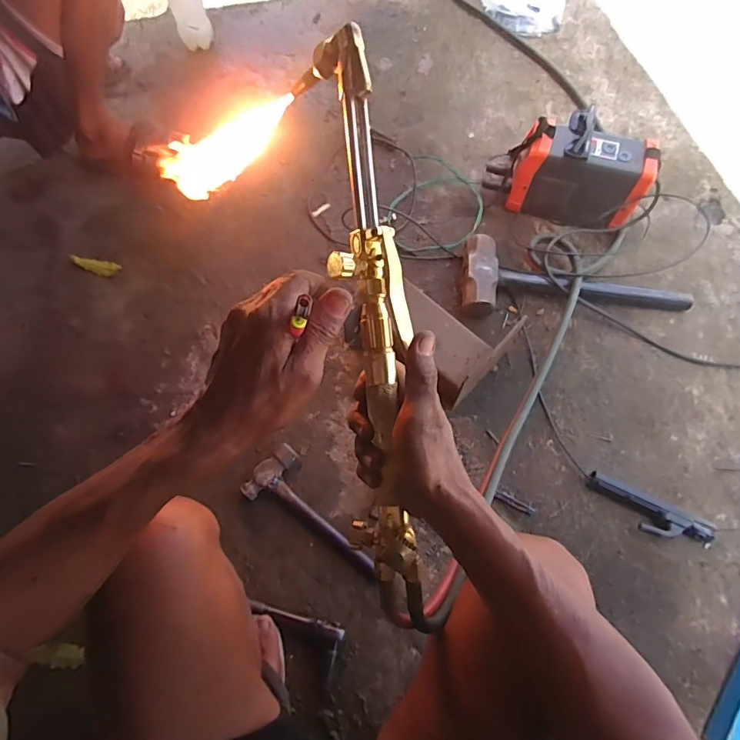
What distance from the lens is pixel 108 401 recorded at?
0.85 meters

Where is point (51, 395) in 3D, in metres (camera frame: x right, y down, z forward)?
(-0.566, 0.044, 0.822)

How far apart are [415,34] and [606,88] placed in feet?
1.69

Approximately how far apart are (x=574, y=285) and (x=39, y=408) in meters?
0.99

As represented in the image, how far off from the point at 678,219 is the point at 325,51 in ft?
3.05

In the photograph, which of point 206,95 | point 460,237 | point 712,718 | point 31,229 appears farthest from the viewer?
point 206,95

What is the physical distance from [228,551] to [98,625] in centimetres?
34.6

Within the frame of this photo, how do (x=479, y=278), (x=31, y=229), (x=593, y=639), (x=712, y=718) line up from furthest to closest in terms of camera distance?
(x=31, y=229) → (x=479, y=278) → (x=712, y=718) → (x=593, y=639)

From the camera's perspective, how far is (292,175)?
1.04m

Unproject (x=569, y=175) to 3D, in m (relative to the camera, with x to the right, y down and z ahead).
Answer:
(0.388, -0.378, 0.898)

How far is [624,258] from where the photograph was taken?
94.8cm

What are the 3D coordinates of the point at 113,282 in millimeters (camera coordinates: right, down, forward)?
(-535, -182, 963)

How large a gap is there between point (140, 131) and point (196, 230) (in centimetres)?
28.9

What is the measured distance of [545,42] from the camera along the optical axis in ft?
4.00

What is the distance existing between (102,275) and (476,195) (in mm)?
800

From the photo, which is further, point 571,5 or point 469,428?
point 571,5

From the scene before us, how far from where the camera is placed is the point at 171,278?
97.1cm

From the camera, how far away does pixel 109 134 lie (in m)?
1.01

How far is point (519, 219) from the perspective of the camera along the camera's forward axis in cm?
99.1

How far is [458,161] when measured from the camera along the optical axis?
1050 millimetres

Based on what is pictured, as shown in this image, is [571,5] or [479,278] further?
[571,5]

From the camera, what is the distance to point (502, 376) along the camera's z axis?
0.84 metres

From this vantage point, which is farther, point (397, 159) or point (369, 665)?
point (397, 159)
